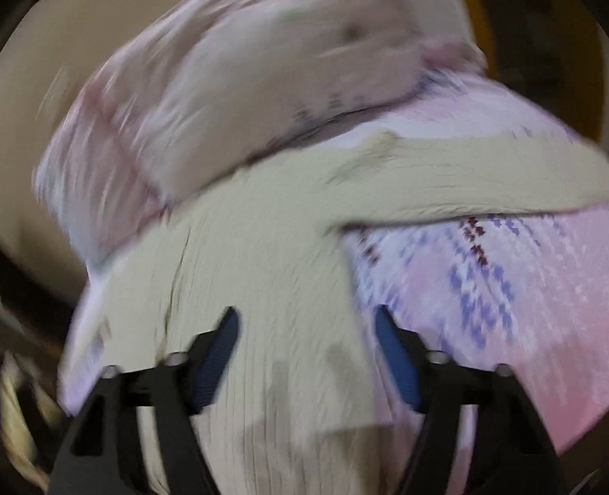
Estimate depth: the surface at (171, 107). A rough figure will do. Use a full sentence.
From where the picture was taken, the surface at (171, 107) is about 31 centimeters away.
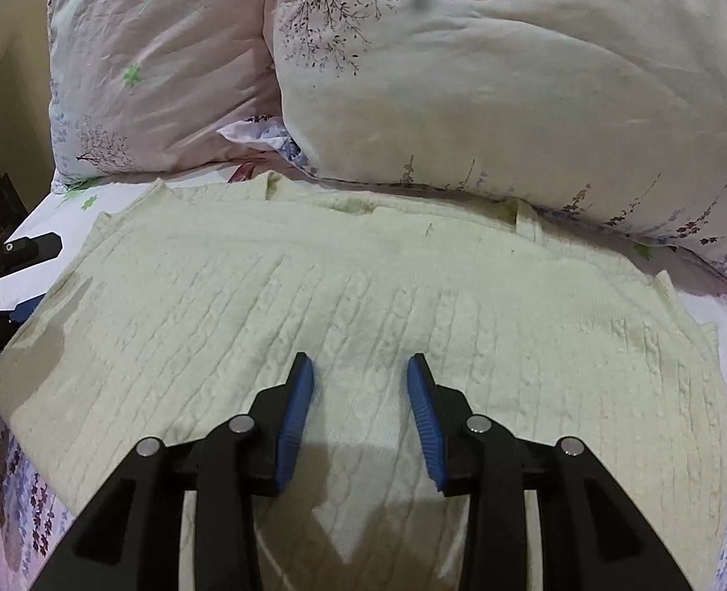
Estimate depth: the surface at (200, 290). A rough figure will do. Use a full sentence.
From where the picture was taken, the surface at (200, 290) is about 15 centimeters away.
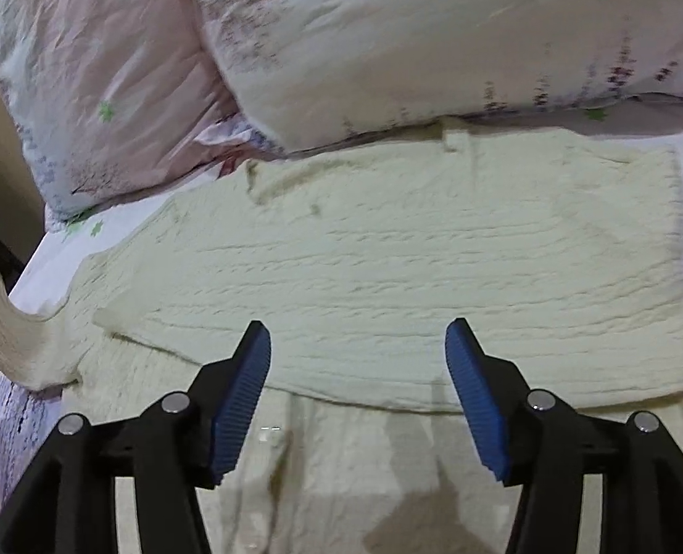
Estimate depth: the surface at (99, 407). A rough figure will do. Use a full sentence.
From where the picture was taken, the surface at (99, 407) is about 23 centimeters away.
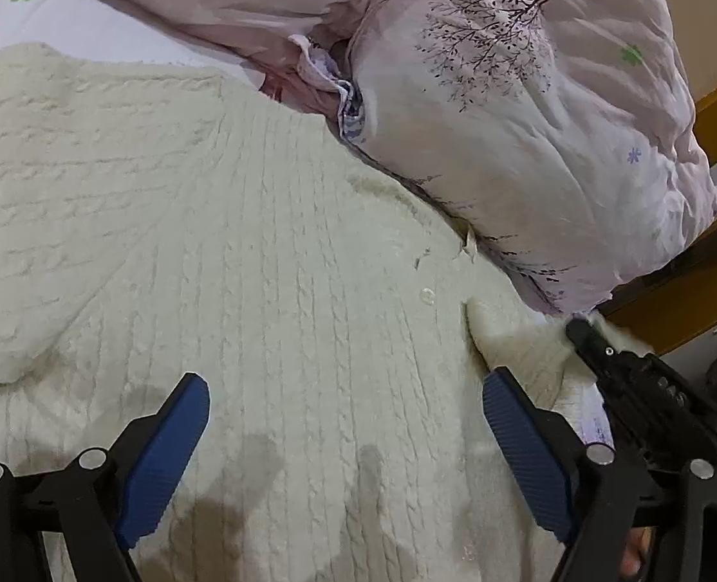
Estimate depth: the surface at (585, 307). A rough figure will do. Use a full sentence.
From where the picture was taken, the surface at (585, 307) is about 56 centimeters away.
